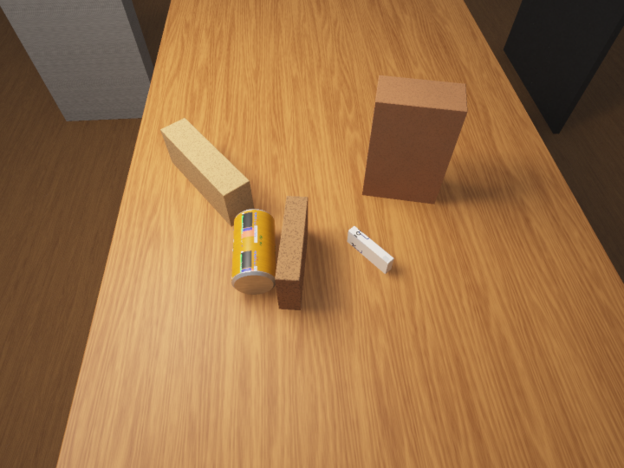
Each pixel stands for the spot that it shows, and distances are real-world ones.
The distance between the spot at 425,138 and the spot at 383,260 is 7.8in.
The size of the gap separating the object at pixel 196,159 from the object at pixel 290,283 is 2.9in.
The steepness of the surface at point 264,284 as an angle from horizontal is 90 deg.
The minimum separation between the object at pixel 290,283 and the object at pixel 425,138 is 5.0in.
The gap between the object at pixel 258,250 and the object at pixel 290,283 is 0.2in.
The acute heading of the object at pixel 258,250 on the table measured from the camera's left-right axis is 86 deg.
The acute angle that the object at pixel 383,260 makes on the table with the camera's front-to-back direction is 43 deg.
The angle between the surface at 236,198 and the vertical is 0 deg.
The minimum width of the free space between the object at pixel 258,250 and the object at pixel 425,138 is 6.9in.
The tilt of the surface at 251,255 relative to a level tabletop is 0 deg.
